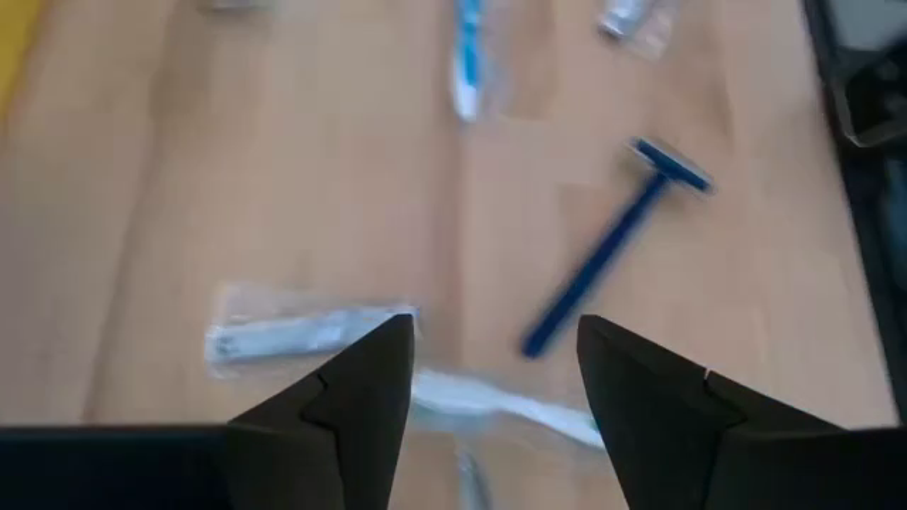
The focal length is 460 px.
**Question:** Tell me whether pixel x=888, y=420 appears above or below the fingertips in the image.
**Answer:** Below.

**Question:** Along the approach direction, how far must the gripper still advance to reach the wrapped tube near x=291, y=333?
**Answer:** 5.6 cm.

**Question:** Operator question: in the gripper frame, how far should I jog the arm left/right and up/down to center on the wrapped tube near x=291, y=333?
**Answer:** 7.3 cm left, 3.0 cm down.

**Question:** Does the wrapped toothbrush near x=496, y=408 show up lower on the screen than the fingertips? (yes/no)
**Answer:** Yes.

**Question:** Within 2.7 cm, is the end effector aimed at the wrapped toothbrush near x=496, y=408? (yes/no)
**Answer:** No.

